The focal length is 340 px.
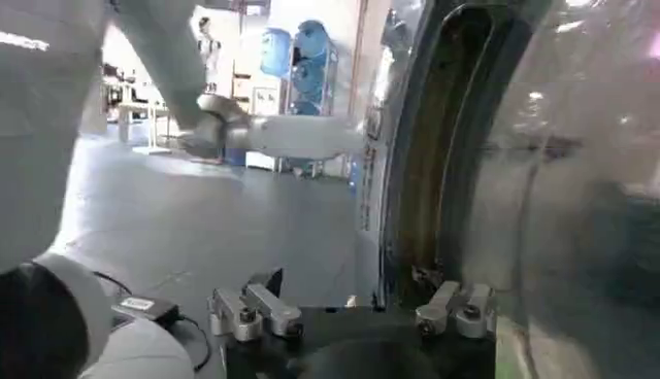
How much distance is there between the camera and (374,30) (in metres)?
3.224
